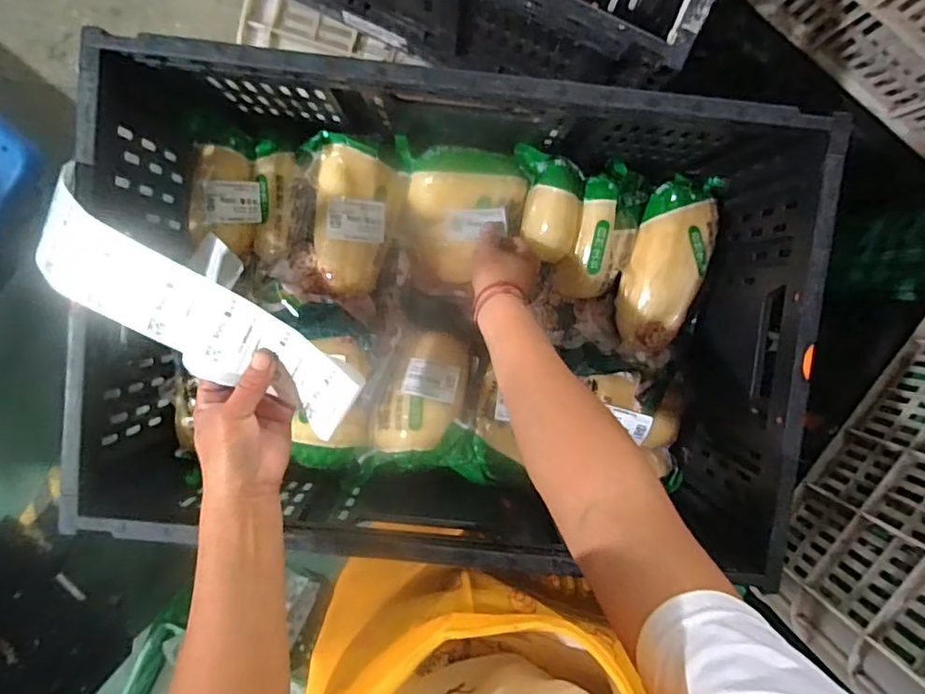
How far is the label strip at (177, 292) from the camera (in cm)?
40.0
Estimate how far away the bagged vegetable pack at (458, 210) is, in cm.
59.1
